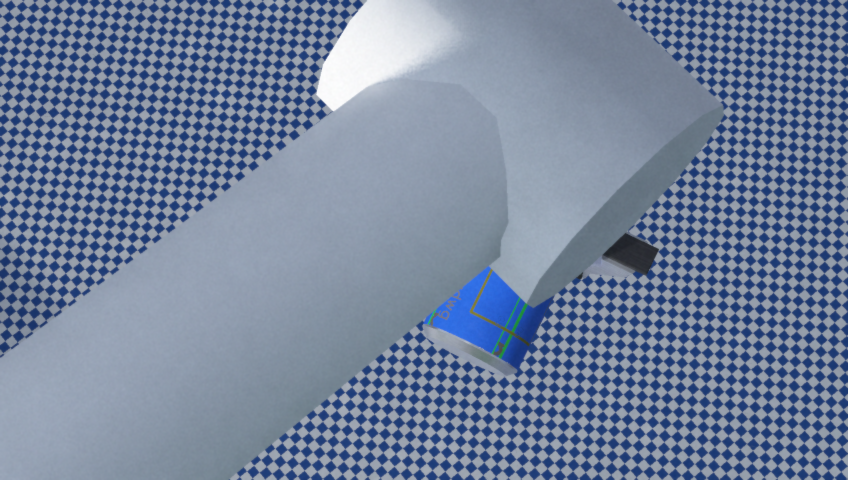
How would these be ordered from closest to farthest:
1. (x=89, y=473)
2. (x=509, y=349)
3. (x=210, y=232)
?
(x=89, y=473) → (x=210, y=232) → (x=509, y=349)

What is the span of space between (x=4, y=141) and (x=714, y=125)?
5.043ft

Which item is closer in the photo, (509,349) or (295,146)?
(295,146)

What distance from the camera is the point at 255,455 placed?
2.047ft

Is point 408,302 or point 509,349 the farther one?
point 509,349

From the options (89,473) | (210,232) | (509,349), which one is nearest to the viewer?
(89,473)

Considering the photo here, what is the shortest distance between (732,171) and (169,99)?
0.623 meters

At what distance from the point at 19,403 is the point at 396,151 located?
0.148 meters

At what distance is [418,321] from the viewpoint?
0.653 m

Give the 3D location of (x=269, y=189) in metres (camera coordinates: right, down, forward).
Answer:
(-0.050, -0.016, 0.632)

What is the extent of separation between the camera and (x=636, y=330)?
2.072m

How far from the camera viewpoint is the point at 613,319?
2075 mm

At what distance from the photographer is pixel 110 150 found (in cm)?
212.4

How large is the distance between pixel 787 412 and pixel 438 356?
14.69 inches

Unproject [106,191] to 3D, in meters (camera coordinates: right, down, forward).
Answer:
(-0.345, -0.053, 2.111)

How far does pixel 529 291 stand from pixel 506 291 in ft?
0.935

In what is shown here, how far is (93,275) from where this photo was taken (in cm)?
208.6

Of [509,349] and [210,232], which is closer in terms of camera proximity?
[210,232]

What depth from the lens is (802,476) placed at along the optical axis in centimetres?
203.1

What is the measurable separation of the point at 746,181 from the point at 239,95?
564mm

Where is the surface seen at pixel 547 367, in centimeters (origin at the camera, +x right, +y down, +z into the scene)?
(13.1, 13.5, 206.1)

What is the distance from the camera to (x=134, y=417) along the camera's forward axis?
58.7 cm

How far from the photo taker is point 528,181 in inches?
25.52
